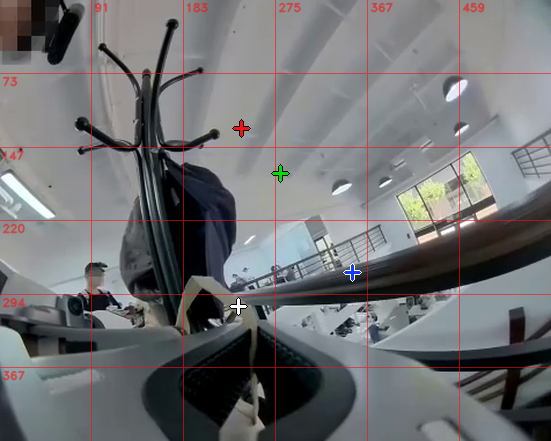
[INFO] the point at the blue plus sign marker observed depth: 33 centimeters
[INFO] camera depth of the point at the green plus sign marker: 476 centimeters
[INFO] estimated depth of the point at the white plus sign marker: 10 centimeters
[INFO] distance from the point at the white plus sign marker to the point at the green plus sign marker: 486 centimeters
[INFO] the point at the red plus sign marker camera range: 305 centimeters
